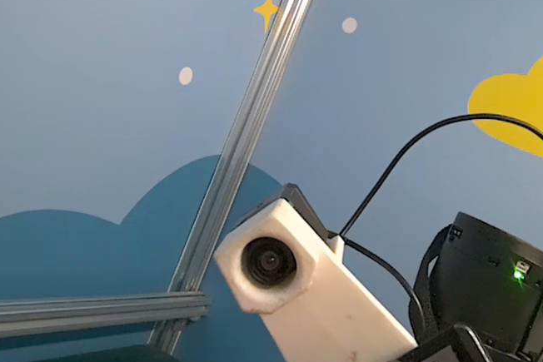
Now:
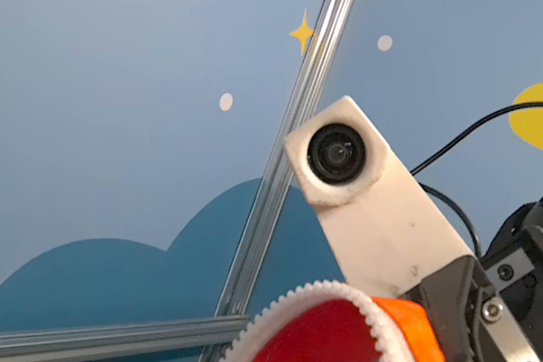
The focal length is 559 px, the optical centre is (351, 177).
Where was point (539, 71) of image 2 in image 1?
[496, 65]
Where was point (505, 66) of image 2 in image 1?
[467, 56]
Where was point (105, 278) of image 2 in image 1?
[54, 250]
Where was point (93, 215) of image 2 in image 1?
[43, 185]
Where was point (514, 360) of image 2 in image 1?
moved
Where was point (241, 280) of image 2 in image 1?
[196, 257]
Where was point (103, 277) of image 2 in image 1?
[52, 249]
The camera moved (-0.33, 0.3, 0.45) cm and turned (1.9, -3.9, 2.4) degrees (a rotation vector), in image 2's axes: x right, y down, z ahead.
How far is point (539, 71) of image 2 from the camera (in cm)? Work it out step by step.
Same point in image 1: (496, 65)
Lens distortion: small, but non-square pixels can throw off triangulation
Depth by eye ≈ 77.8 cm
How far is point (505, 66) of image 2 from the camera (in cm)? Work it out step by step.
Same point in image 1: (467, 56)
Lens distortion: small, but non-square pixels can throw off triangulation
Depth by eye ≈ 79.9 cm
